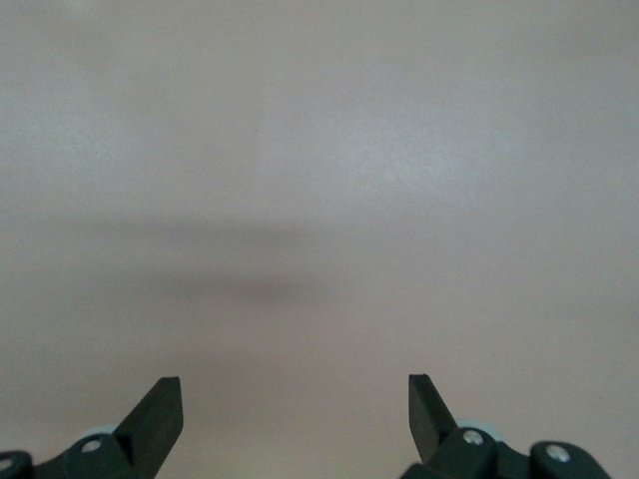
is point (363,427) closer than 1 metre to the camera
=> Yes.
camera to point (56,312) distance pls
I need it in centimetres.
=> Estimated at 62.4 centimetres.
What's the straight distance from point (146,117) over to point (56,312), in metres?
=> Approximately 0.350 metres.
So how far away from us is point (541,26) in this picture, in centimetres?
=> It's about 54.7 centimetres away.
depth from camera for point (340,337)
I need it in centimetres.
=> Estimated at 62.0 centimetres.
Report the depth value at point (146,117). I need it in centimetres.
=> 57.8 centimetres or so.
